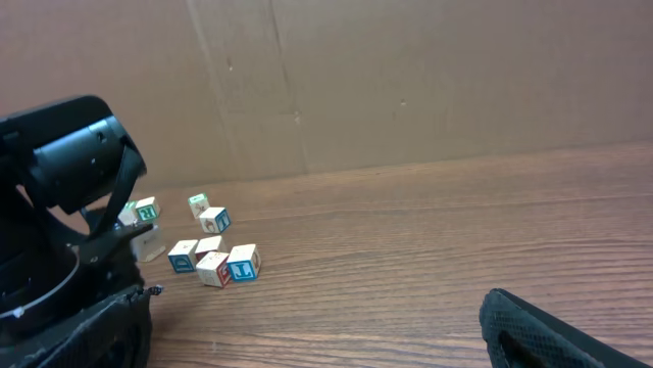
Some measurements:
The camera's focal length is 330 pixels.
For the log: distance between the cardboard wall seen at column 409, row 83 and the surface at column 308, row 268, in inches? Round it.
14 in.

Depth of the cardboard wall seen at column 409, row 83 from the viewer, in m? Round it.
0.55 m.

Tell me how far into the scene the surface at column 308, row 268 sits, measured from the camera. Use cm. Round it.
40 cm.

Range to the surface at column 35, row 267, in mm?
210 mm.

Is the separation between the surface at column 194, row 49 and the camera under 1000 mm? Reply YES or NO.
YES.

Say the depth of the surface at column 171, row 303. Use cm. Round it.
38 cm.

